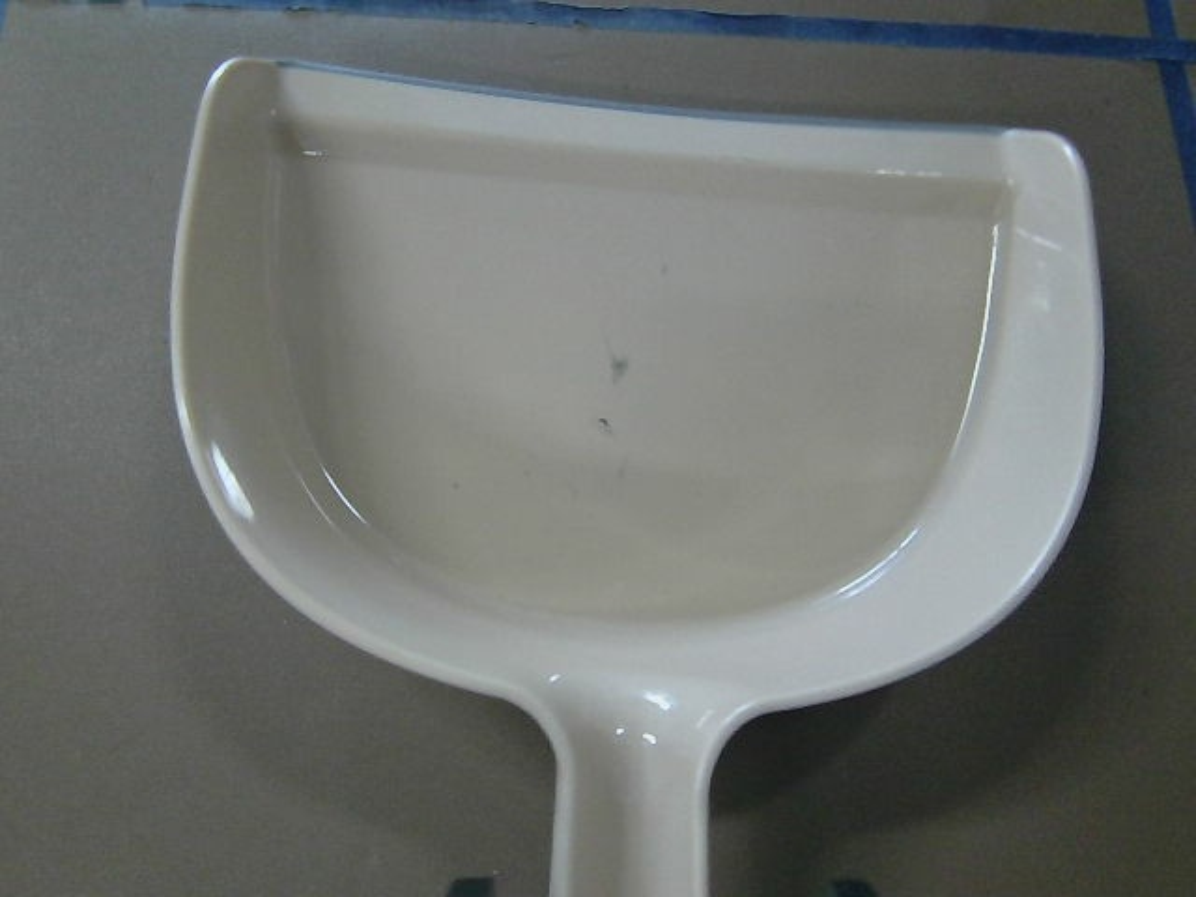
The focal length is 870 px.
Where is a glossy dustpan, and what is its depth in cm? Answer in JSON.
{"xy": [658, 428], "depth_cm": 24.5}
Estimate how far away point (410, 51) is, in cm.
27.8
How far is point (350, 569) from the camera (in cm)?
22.5
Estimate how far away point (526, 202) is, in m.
0.259
